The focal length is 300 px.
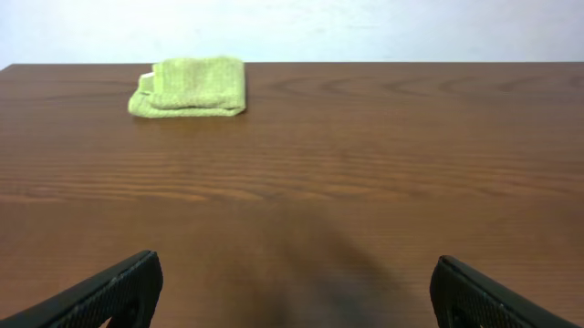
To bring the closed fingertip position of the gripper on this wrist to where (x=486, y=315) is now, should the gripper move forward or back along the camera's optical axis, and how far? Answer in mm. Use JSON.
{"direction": "back", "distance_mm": 26}

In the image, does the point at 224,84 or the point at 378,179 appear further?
the point at 224,84

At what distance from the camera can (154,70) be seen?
0.455 meters

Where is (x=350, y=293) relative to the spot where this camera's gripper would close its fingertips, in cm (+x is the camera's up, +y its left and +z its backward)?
(-7.4, -4.8, -15.1)

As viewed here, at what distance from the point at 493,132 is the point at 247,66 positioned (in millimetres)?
428

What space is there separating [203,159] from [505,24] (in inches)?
24.57

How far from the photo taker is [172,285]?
0.253 meters

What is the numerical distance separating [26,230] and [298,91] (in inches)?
15.42

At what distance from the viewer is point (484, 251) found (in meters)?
0.276

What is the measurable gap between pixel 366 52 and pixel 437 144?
30.3 centimetres

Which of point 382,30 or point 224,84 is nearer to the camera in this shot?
point 224,84

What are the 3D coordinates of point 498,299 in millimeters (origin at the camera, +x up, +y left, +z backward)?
(-30, -46, -66)

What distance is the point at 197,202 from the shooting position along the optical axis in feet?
1.050

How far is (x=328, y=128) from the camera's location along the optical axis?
1.379ft

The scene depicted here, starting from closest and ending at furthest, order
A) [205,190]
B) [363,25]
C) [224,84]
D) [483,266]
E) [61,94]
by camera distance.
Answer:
[483,266] → [205,190] → [224,84] → [61,94] → [363,25]

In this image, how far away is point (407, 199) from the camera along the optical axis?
32.2cm

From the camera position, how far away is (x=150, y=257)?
0.090m

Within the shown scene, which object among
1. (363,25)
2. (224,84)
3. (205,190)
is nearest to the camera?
(205,190)

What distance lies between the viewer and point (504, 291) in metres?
0.069

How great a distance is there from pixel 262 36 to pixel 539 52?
571 mm

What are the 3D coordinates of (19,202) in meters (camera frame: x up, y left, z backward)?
(-0.042, 0.301, -0.322)

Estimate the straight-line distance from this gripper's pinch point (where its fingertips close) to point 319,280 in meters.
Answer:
0.176

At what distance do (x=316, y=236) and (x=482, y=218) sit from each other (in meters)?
0.174

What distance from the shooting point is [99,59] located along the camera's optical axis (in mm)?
624

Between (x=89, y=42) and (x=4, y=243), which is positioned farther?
(x=89, y=42)

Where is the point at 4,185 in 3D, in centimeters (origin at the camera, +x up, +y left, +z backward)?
(-2.4, 33.6, -34.0)

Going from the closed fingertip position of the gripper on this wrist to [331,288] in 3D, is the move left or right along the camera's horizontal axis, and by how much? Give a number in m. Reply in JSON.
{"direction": "right", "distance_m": 0.033}
